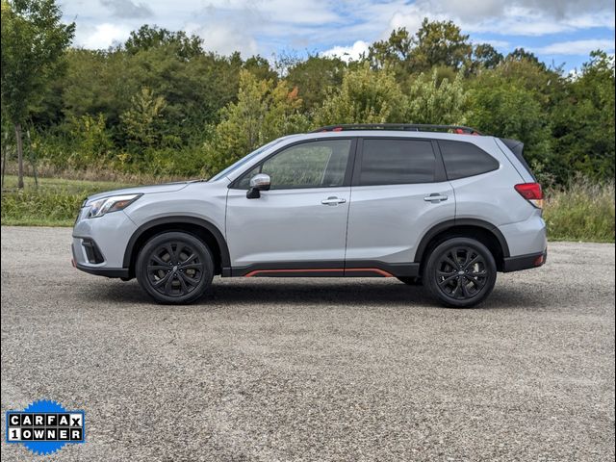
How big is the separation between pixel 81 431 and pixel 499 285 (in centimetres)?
695

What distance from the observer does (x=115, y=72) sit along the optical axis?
1545 centimetres

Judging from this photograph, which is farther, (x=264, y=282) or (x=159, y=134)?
(x=159, y=134)

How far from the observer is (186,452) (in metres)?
3.95

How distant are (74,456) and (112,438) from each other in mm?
303

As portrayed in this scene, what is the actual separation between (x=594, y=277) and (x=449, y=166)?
3.79 metres

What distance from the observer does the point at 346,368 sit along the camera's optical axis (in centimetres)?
557

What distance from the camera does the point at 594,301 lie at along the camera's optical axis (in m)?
8.80

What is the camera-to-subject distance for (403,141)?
8.02 meters

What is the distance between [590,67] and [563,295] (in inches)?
1084

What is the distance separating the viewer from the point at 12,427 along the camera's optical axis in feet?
12.4

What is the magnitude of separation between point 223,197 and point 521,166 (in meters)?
3.21

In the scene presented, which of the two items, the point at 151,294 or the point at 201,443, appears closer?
the point at 201,443

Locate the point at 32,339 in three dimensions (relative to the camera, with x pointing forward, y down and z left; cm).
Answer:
(612, 88, 225)

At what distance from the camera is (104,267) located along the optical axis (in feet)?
24.6

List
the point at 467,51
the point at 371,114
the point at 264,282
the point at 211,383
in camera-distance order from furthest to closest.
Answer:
1. the point at 467,51
2. the point at 371,114
3. the point at 264,282
4. the point at 211,383

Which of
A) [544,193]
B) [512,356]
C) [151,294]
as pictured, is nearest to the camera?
[512,356]

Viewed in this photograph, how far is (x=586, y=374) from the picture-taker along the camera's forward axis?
18.7ft

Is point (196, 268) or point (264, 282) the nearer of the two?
point (196, 268)

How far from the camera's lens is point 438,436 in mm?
4273

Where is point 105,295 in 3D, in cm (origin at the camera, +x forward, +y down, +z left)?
(821, 70, 221)

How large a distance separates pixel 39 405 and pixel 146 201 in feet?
11.6

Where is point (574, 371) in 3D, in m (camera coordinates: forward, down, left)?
(5.78, 1.08, -2.05)
